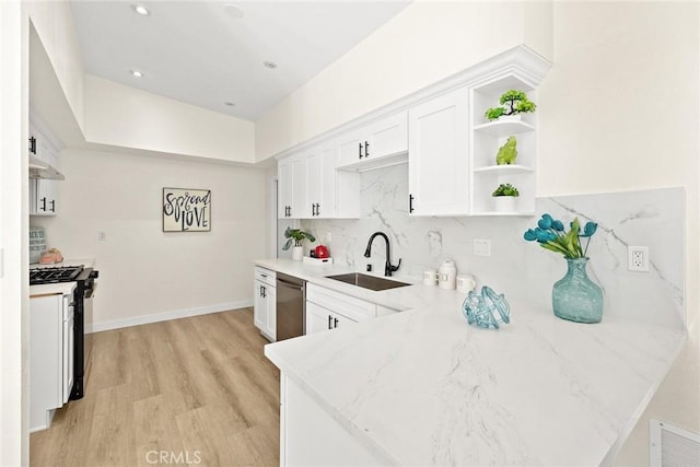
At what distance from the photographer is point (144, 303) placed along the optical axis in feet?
14.3

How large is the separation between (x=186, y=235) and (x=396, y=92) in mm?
3775

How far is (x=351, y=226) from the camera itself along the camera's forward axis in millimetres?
3375

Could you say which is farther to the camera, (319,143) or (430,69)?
(319,143)

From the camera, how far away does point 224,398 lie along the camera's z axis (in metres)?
2.46

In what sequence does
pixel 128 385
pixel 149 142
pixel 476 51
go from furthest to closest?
pixel 149 142 > pixel 128 385 > pixel 476 51

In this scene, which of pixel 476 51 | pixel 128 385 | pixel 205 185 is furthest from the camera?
pixel 205 185

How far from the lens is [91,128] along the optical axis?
3.54 metres

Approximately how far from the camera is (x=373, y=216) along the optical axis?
121 inches

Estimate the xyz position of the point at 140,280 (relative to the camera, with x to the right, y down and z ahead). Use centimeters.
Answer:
(-286, 64, 434)

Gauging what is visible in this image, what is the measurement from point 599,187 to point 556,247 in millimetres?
424

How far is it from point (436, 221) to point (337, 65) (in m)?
1.72

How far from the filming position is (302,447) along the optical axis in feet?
3.37

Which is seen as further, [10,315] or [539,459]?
[10,315]

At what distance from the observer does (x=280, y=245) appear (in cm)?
504

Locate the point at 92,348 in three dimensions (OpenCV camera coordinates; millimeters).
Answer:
(-2807, 1252, 3469)

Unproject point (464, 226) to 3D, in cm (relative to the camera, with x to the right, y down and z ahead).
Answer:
(81, -5, 227)

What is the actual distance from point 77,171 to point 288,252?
9.06 feet

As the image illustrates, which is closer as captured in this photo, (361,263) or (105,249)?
(361,263)

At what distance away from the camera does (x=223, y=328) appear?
13.6 feet

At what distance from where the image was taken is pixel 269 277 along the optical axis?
3.49 m

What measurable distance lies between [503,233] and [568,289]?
579mm

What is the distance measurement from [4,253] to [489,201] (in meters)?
2.38
